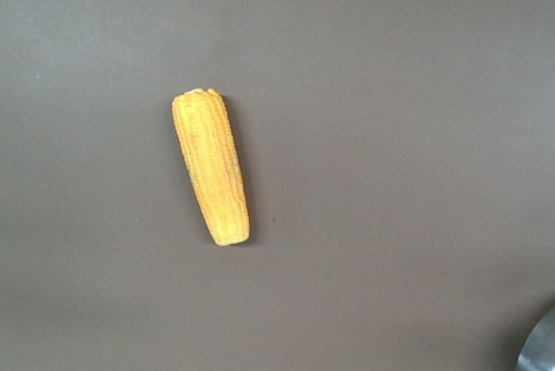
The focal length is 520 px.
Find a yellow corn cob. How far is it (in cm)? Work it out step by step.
Position in the image: (199, 114)
Edge pixels: (193, 90), (232, 243)
Size in pixels = sqrt((232 - 193)^2 + (243 - 90)^2) = 158 px
Actual size ≈ 15.2 cm
Depth = focal length * actual size / size in pixels = 520 * 15.2 / 158 = 50.0 cm
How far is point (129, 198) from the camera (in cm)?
55.1
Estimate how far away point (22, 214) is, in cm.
55.6
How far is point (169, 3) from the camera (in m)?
0.507
